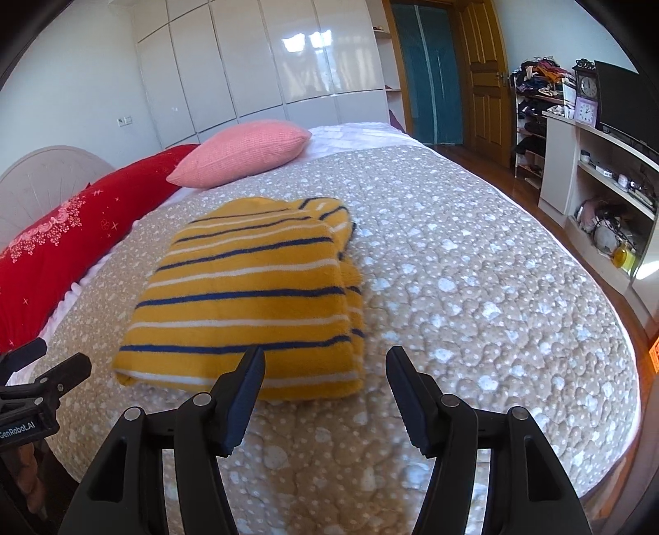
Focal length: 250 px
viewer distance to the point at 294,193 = 17.9in
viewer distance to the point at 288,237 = 7.7in
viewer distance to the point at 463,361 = 6.0in
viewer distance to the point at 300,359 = 5.3in
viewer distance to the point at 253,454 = 5.3in
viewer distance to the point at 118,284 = 14.1in
